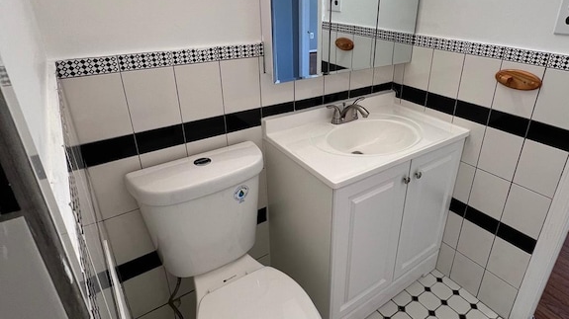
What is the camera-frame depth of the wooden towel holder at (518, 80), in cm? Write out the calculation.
Edges: (494, 75), (541, 84)
Real span across the line of sight ≈ 18.1 cm
Span in pixels = √((541 - 494)² + (84 - 75)²) = 48 px
Focal length ≈ 350 px
Distance = focal length · real span / span in pixels = 350 · 18.1 / 48 = 132.0 cm
